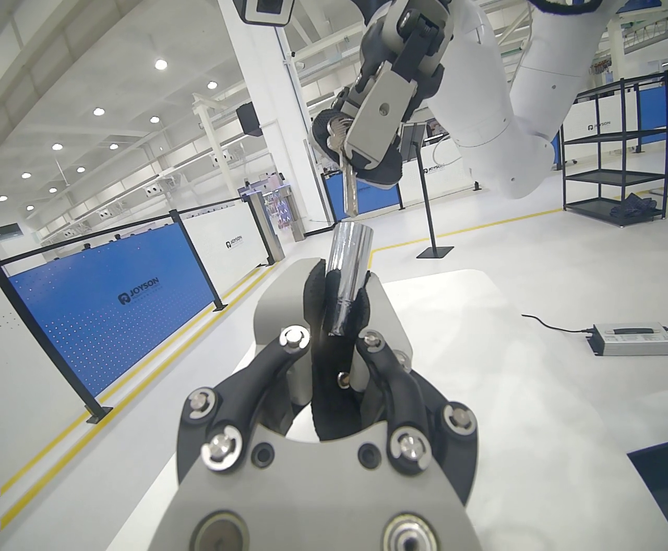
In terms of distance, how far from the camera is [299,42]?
4.773m

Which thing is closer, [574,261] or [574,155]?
[574,261]

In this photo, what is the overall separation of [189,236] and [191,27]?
4.205m

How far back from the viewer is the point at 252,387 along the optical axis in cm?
7.0

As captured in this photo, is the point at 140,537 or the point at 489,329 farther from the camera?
the point at 489,329

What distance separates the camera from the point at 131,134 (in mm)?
5021

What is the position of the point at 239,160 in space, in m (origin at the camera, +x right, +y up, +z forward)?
(-1.813, 2.715, 5.618)

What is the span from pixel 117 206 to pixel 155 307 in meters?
4.927

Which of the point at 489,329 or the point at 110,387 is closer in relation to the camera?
the point at 489,329

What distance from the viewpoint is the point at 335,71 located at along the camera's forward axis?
5.213m

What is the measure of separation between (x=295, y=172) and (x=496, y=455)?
5268mm

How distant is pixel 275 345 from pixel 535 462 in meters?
0.340

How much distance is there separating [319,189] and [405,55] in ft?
16.894

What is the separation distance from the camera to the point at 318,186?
195.64 inches

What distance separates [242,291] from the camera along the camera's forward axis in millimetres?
3276

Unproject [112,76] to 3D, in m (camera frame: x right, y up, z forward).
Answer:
(-3.697, 3.642, 4.061)

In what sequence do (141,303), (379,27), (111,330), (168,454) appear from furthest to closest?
(141,303) → (111,330) → (168,454) → (379,27)

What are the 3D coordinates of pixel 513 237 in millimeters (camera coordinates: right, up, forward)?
(1813, 397, 2259)

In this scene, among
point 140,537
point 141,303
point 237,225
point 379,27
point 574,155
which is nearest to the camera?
point 379,27

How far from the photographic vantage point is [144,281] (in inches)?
84.38

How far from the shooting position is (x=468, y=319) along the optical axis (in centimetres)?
48.7

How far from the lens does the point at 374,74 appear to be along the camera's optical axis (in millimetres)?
132

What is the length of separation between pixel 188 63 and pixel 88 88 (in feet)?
6.063
